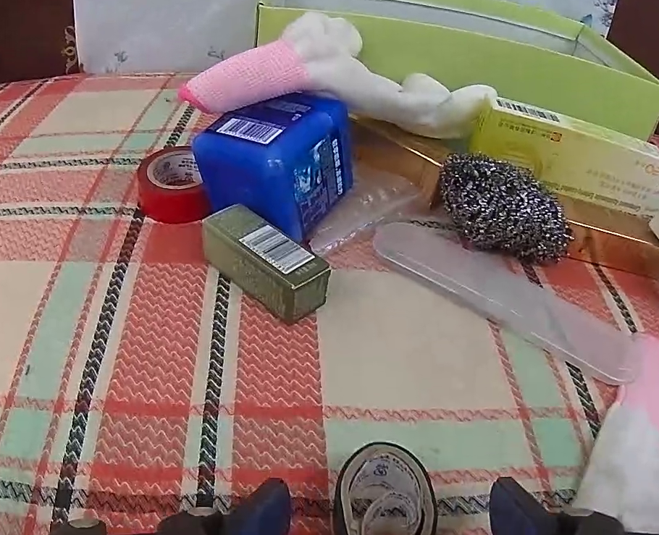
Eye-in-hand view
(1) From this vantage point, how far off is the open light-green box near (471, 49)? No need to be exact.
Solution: About 29 cm
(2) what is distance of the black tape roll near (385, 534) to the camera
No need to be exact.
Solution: About 14 cm
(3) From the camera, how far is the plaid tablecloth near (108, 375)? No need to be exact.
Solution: About 19 cm
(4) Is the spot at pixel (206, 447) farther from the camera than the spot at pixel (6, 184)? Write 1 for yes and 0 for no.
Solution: 0
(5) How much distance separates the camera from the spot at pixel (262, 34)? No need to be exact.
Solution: About 29 cm
